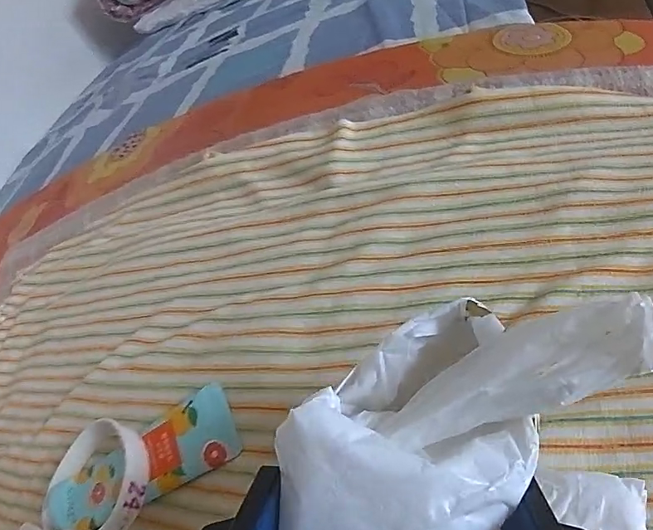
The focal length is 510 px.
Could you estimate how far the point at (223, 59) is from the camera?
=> Around 26.3 in.
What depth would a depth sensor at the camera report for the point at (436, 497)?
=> 3.5 in or so.
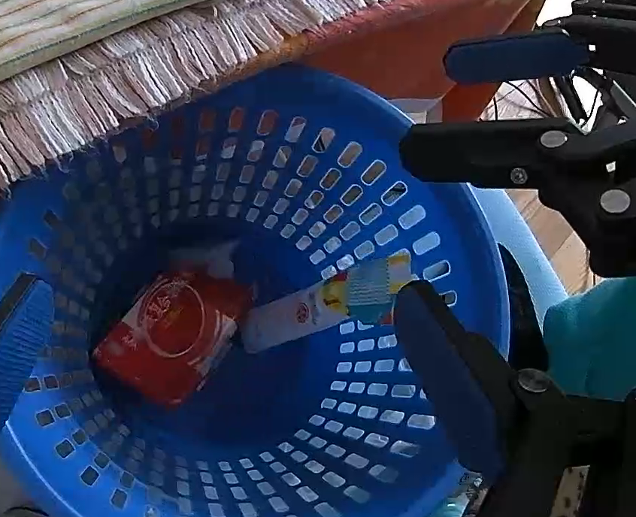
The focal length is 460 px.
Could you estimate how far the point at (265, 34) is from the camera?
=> Around 6.4 in.
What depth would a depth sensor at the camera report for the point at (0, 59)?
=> 4.5 in or so.
